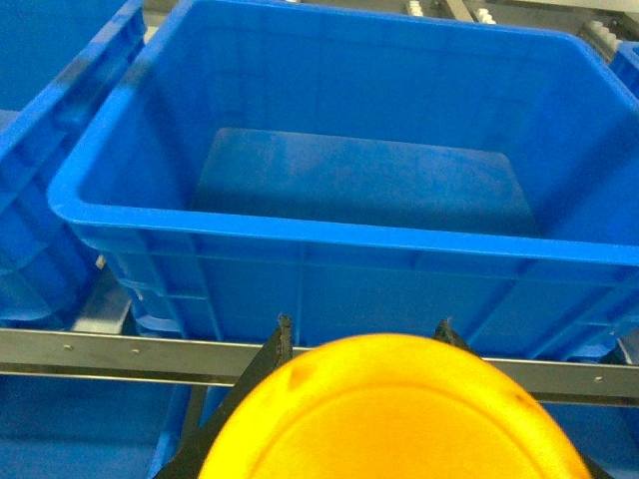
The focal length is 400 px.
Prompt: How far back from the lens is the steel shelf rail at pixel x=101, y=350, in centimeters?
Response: 32.1 cm

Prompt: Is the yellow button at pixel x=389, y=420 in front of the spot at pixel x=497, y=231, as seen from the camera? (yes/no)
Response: yes

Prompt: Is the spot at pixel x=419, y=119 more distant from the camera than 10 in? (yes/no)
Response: yes

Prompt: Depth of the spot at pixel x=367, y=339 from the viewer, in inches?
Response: 3.3 in

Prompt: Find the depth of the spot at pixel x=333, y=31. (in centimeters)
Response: 42.7 cm

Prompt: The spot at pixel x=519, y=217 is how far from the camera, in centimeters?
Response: 47.8 cm

